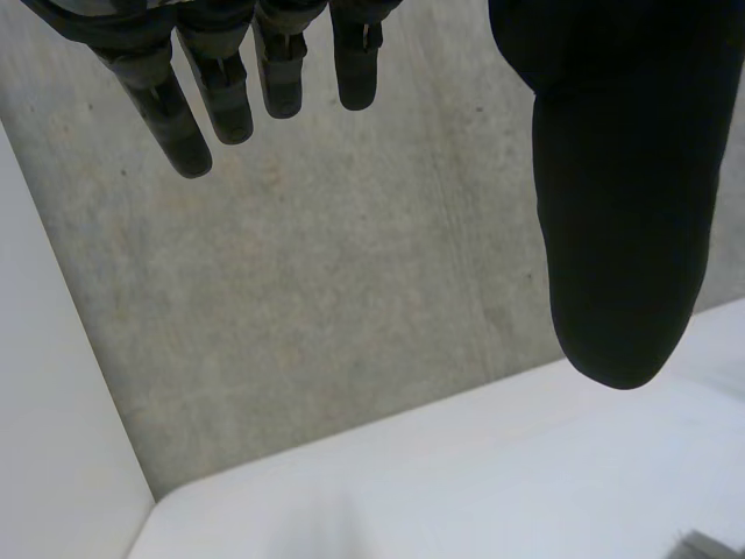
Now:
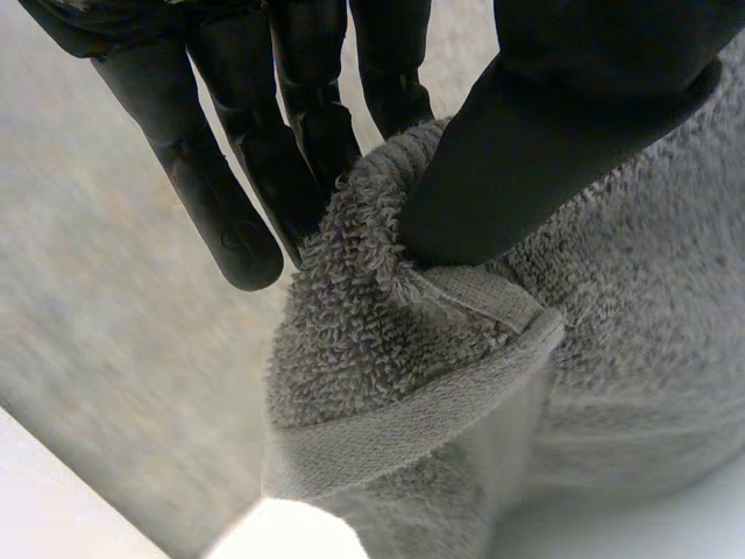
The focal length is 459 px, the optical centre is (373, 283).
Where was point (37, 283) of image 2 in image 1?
[139, 205]
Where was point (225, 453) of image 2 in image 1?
[226, 412]
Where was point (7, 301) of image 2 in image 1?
[110, 209]
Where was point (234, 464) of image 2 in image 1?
[230, 424]
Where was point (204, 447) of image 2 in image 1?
[211, 399]
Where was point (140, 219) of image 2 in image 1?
[243, 185]
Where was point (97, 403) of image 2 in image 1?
[142, 324]
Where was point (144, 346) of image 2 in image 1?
[200, 293]
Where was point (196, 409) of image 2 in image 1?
[219, 364]
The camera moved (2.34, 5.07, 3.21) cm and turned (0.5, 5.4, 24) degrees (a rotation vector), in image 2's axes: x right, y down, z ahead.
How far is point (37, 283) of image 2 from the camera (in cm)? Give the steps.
Same point in image 1: (139, 205)
Lens distortion: small
With the camera's turn undone = (139, 205) rotated by (-0.5, -5.4, -24) degrees = (71, 322)
Parallax in y = 322 - 283 = 39 px
Pixels from centre = 322 - 283 = 39 px
Depth = (focal length · move down - pixels from centre · move ahead) / parallax = (459 · 5.07 - 39 · 3.21) / 39 = (2327.13 - 125.19) / 39 = 2201.94 / 39 = 56.5 cm
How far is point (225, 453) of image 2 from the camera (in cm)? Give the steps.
Same point in image 1: (226, 412)
Lens distortion: small
With the camera's turn undone = (226, 412) rotated by (-0.5, -5.4, -24) degrees = (247, 479)
Parallax in y = 479 - 453 = 26 px
Pixels from centre = 479 - 283 = 196 px
Depth = (focal length · move down - pixels from centre · move ahead) / parallax = (459 · 5.07 - 196 · 3.21) / 26 = (2327.13 - 629.16) / 26 = 1697.97 / 26 = 65.3 cm
